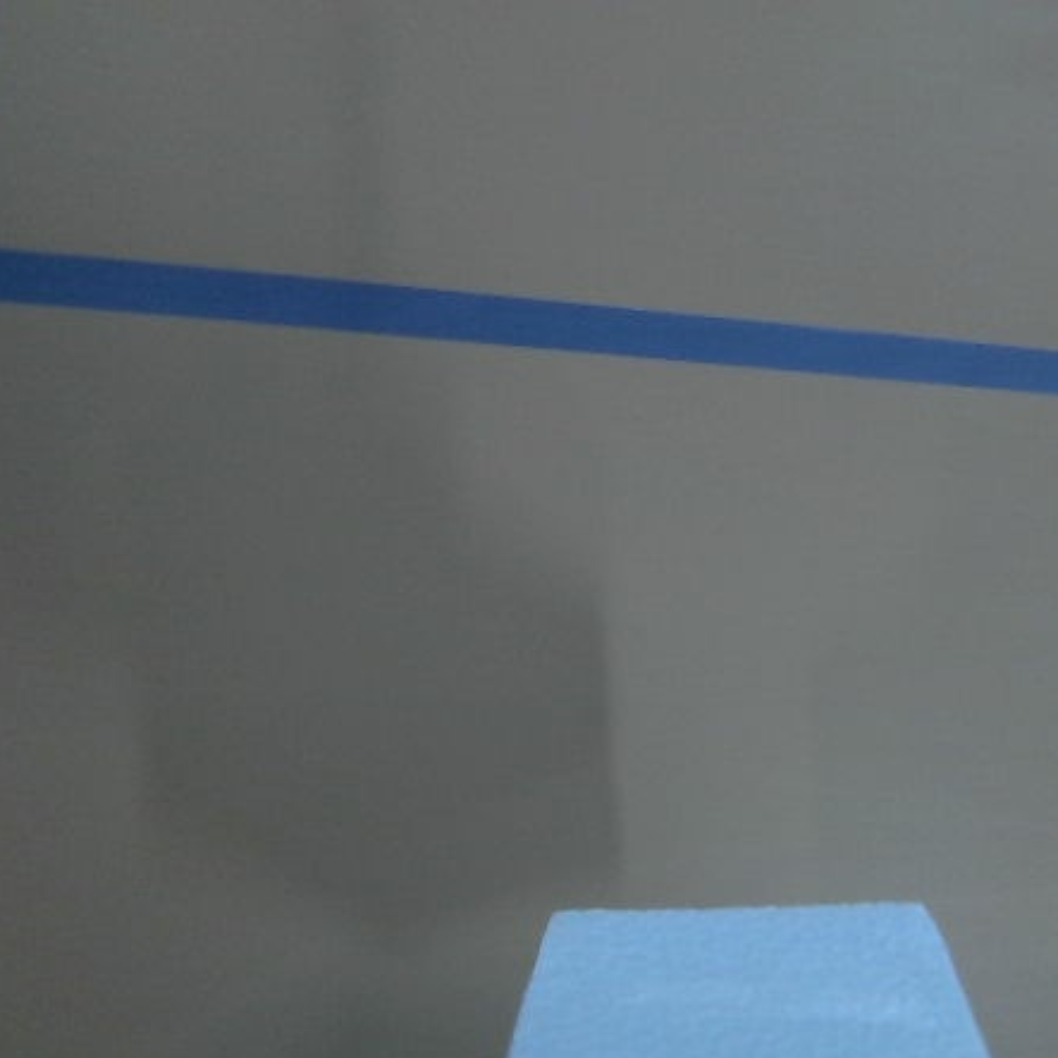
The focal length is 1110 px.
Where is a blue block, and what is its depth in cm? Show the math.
Location: (727, 1025)
Opposite edges: (517, 1025), (975, 1025)
Apparent size = 975 − 517 = 458 px
Physical size ≈ 6.4 cm
Distance from the camera = focal length × physical size / apparent size = 1110 × 6.4 / 458 = 15.5 cm
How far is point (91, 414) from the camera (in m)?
0.225
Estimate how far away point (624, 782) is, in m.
0.253
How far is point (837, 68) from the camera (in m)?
0.243
